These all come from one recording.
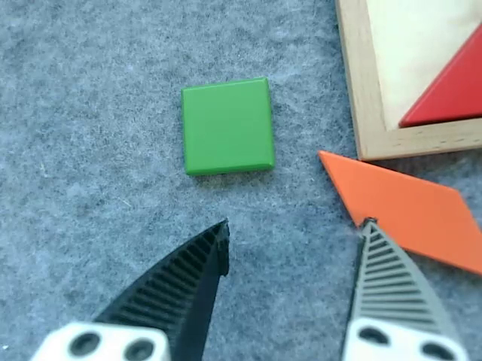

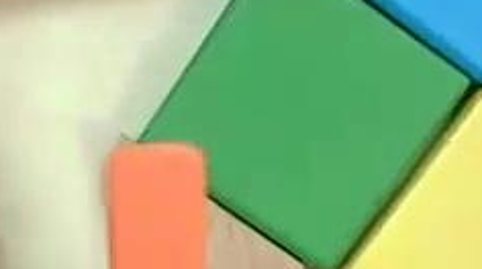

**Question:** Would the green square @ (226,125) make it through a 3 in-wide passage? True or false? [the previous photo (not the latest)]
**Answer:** True

